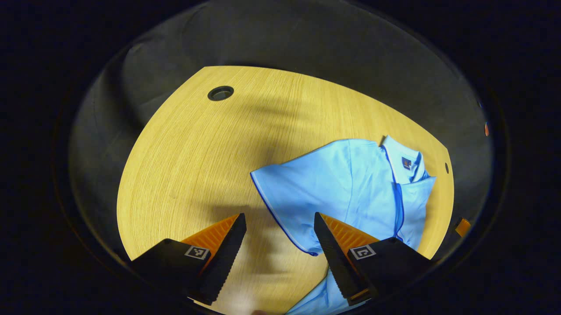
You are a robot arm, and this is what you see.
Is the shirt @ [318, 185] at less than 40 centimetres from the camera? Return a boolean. true
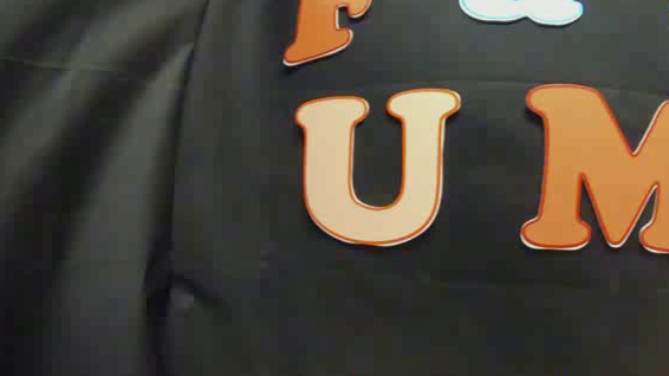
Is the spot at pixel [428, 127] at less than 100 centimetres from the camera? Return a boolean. true
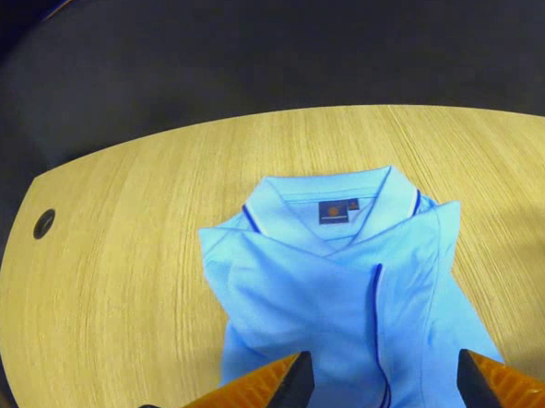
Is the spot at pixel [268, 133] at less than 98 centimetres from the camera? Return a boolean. true
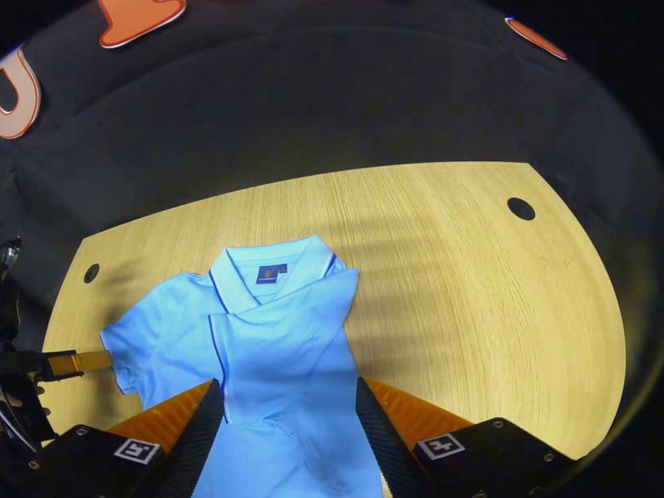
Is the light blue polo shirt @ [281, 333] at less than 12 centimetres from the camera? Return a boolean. false
